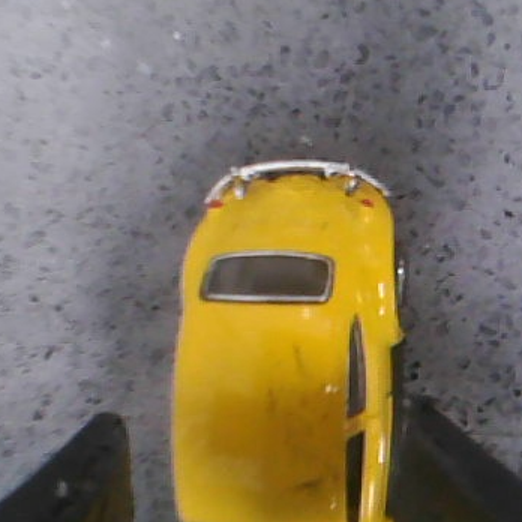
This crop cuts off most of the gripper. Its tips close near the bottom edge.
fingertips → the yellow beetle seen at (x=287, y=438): 1.1 centimetres
